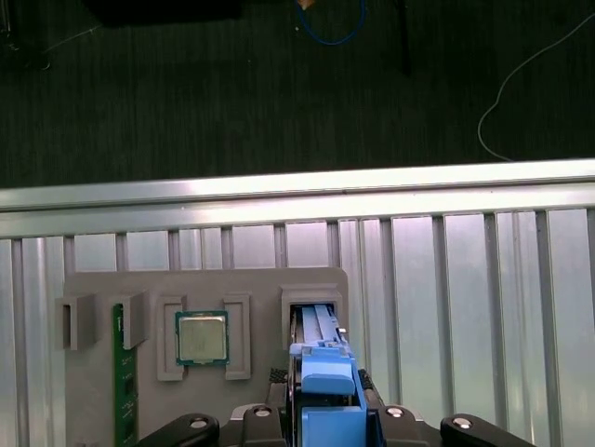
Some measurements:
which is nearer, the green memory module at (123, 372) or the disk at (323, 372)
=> the disk
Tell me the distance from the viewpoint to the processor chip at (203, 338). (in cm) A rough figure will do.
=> 25 centimetres
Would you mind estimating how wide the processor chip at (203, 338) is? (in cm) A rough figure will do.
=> 4 centimetres
